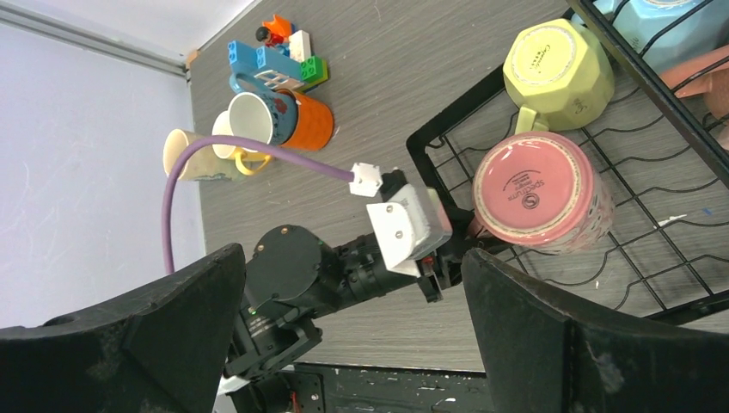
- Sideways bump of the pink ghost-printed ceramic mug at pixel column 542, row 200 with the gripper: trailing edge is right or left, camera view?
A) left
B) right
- A)
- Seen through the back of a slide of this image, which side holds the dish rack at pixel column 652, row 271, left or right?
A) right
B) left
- B)
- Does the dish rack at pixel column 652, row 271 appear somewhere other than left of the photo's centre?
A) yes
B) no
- A)
